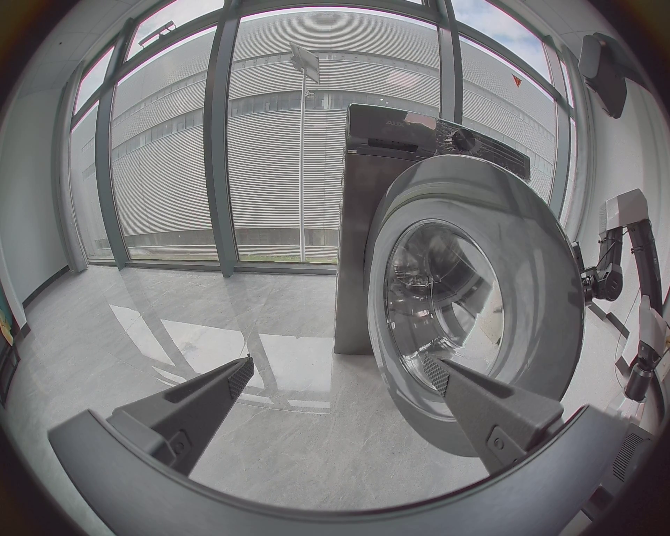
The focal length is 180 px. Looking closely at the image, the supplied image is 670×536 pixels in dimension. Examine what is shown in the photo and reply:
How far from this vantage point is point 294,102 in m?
0.873

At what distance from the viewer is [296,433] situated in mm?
433

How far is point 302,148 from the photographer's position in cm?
101.4

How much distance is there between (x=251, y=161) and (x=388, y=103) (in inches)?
37.94

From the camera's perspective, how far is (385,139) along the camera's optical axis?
35.4cm

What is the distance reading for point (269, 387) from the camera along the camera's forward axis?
568 mm

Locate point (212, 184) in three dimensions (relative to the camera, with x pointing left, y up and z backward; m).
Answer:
(0.768, 0.521, -0.950)

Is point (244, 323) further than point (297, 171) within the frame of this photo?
No

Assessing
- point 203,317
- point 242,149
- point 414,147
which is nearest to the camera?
point 414,147

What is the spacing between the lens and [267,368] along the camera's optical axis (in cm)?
63.7

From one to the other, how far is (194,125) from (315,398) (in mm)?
1723

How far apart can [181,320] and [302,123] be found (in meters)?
1.362

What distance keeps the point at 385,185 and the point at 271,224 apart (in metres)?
1.010

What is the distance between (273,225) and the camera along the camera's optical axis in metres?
1.245

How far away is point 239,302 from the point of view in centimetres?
99.4

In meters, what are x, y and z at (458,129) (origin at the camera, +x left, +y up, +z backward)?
(-0.309, 0.345, -0.329)

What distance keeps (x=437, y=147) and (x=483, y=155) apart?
0.149 meters

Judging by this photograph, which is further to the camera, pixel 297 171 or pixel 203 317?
pixel 297 171

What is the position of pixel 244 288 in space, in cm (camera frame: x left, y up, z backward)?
(59.6, -13.9, -112.7)

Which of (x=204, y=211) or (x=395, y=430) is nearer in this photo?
(x=395, y=430)

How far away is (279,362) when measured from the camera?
26.33 inches

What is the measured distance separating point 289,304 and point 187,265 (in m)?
1.059

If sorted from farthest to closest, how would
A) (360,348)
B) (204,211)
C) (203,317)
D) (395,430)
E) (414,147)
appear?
(204,211) → (203,317) → (360,348) → (395,430) → (414,147)
